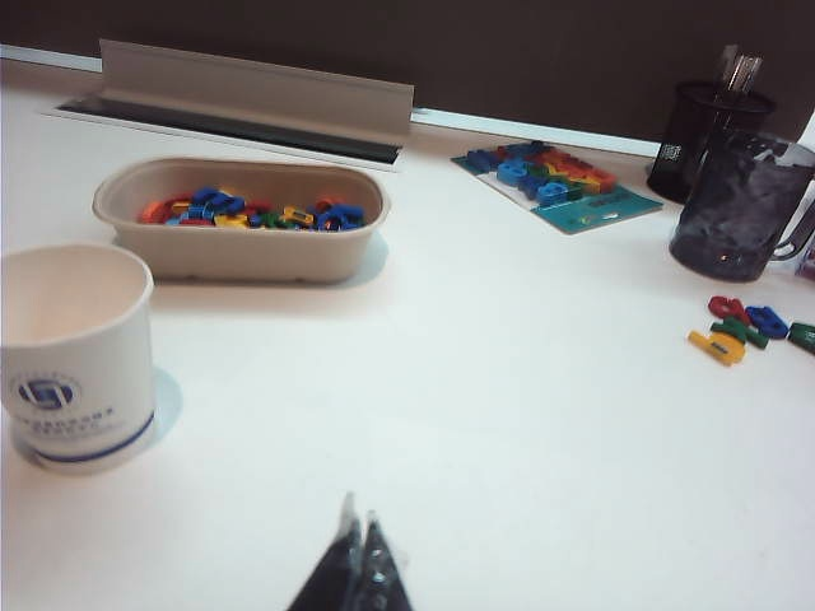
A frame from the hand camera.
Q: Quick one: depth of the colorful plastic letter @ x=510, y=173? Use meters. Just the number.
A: 0.571
